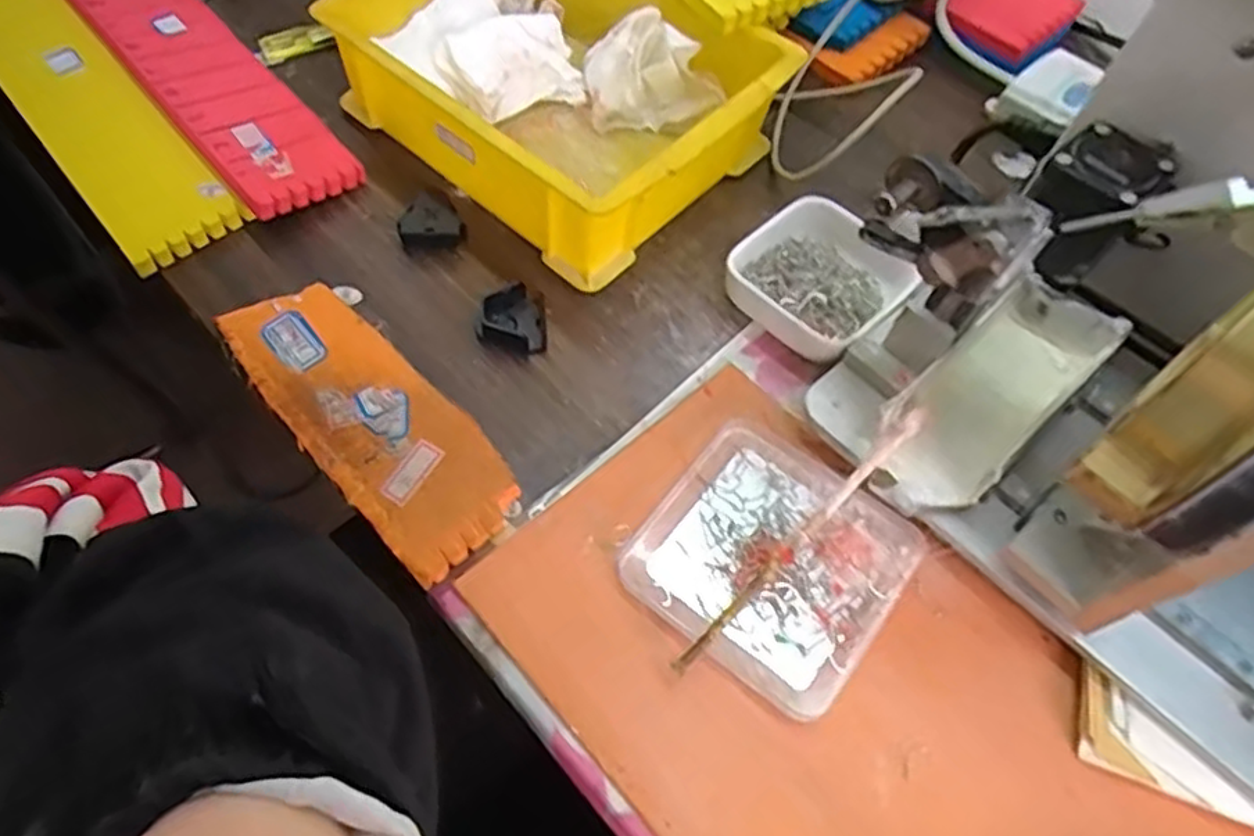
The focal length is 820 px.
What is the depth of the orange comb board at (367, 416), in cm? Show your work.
Edges: (264, 299), (482, 548)
Actual size ≈ 16.9 cm
Apparent size = √((482 − 264)² + (548 − 299)²) = 331 px
Distance = focal length × actual size ÷ apparent size = 820 × 16.9 ÷ 331 = 41.9 cm
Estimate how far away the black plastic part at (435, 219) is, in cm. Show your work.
Edges: (396, 224), (464, 225)
Actual size ≈ 4.0 cm
Apparent size = √((464 − 396)² + (225 − 224)²) = 68 px
Distance = focal length × actual size ÷ apparent size = 820 × 4.0 ÷ 68 = 48.2 cm
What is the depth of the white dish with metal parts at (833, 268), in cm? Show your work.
Edges: (760, 225), (875, 329)
Actual size ≈ 8.5 cm
Apparent size = √((875 − 760)² + (329 − 225)²) = 155 px
Distance = focal length × actual size ÷ apparent size = 820 × 8.5 ÷ 155 = 45.0 cm
